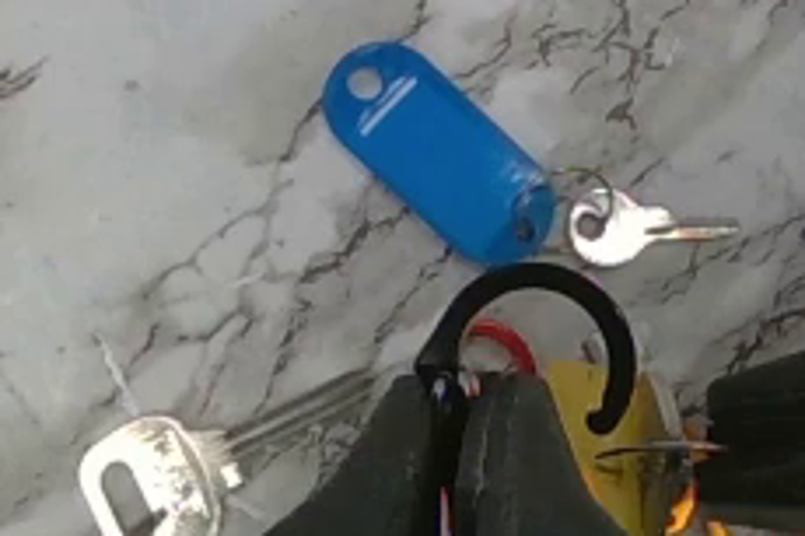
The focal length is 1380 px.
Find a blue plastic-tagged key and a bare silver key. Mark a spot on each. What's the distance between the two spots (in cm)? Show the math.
Blue plastic-tagged key: pixel (397, 113), depth ≈ 24.8 cm
Bare silver key: pixel (180, 467), depth ≈ 24.0 cm
Difference across the image ≈ 7.3 cm
Depth difference = 24.8 - 24.0 = 0.8 cm
Total distance = sqrt(difference across the image^2 + depth difference^2) = sqrt(7.3^2 + 0.8^2) = 7.3 cm
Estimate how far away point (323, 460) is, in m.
0.244
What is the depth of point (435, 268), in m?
0.250
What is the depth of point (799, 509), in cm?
13.3
